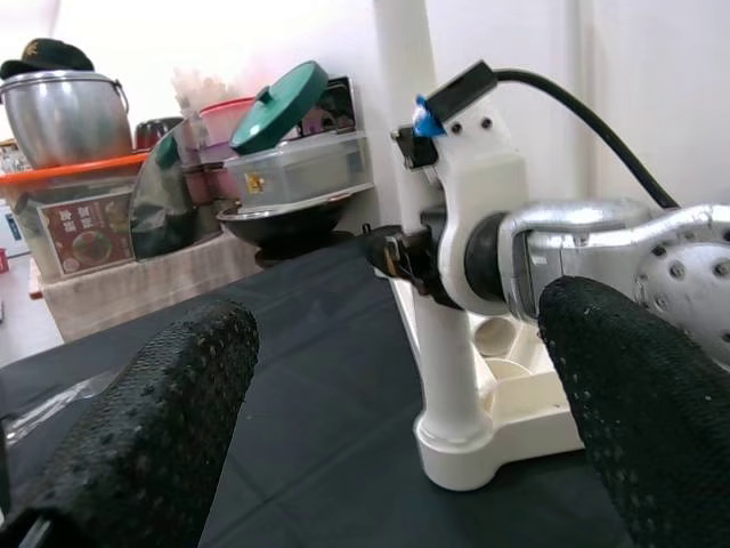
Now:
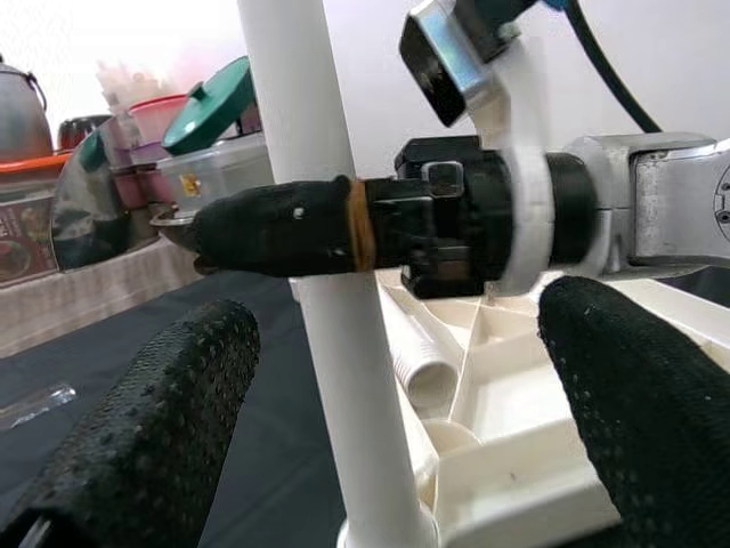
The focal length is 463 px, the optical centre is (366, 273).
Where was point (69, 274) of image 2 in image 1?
[143, 263]
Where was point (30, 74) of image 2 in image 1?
[116, 81]
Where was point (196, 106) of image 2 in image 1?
[262, 109]
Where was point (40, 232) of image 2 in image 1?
[120, 224]
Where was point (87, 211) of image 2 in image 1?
[161, 206]
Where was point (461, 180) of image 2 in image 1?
moved
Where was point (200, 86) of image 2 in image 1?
[266, 90]
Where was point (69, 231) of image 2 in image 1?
[145, 223]
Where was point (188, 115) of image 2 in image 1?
[254, 118]
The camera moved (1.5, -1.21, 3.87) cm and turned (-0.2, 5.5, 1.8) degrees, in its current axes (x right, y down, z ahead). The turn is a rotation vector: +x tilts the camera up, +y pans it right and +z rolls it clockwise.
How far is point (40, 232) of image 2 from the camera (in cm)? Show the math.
Match in image 1: (120, 224)
Lens distortion: small
Corrected for the turn = (120, 224) rotated by (0.2, -5.5, -1.8) degrees = (58, 228)
Parallax in x = 58 − 40 = 18 px
Pixels from centre = 58 − 366 = -308 px
Depth = (focal length × move right − pixels from centre × move ahead) / parallax = (463 × 1.5 − (-308) × 3.87) / 18 = (694.5 − (-1191.96)) / 18 = 1886.46 / 18 = 104.8 cm
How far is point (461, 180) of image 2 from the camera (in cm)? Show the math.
Match in image 1: it moved, so can't triangulate
Estimated depth ≈ 15.4 cm
